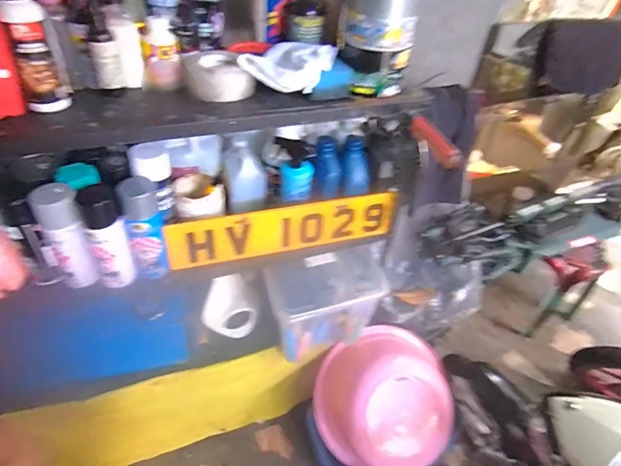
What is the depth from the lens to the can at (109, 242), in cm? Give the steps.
Opposite edges: (92, 184), (122, 288)
True size across the line of sight ≈ 19.7 cm
Size in pixels = √((122 - 92)² + (288 - 184)²) = 108 px
Focal length ≈ 390 px
Depth = focal length · true size / size in pixels = 390 · 19.7 / 108 = 71.1 cm
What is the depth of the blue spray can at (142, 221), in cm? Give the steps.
Opposite edges: (132, 176), (158, 278)
True size across the line of sight ≈ 19.9 cm
Size in pixels = √((158 - 132)² + (278 - 176)²) = 105 px
Depth = focal length · true size / size in pixels = 390 · 19.9 / 105 = 73.9 cm
